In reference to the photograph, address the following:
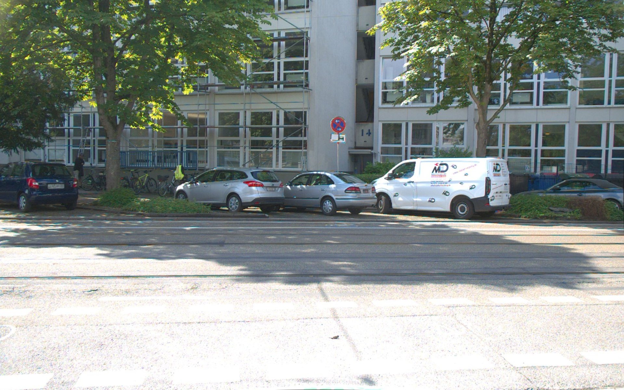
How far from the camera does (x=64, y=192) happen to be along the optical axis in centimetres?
1645

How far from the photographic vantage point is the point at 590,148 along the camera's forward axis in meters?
29.7

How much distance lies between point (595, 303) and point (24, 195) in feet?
50.4

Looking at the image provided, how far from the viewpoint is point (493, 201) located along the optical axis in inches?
654

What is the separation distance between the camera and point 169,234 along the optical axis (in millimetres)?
11652

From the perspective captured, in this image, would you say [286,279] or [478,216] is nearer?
[286,279]

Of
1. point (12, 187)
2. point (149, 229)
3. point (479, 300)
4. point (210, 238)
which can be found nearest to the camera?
point (479, 300)

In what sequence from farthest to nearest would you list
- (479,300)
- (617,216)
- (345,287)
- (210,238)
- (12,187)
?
(617,216), (12,187), (210,238), (345,287), (479,300)

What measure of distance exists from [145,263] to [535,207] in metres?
14.3

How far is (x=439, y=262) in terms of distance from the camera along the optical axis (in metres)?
8.65

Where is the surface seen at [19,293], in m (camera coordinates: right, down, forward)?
(-3.58, 1.17, 6.32)

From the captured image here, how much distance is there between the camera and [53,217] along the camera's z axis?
1511 centimetres

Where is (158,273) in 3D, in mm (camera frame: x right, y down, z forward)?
(-2241, 1097, 7423)

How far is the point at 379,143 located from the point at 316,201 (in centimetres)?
1464

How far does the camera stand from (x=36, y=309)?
18.7 feet

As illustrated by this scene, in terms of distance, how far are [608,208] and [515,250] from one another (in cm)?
980

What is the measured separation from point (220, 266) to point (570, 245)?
7.34 metres

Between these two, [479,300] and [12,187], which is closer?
[479,300]

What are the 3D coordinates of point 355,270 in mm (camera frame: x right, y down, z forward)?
(574, 1124, 7859)

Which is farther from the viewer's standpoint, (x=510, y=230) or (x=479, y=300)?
(x=510, y=230)

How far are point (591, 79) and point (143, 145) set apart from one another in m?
25.7

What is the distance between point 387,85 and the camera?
33069mm

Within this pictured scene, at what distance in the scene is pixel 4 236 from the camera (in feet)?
35.9
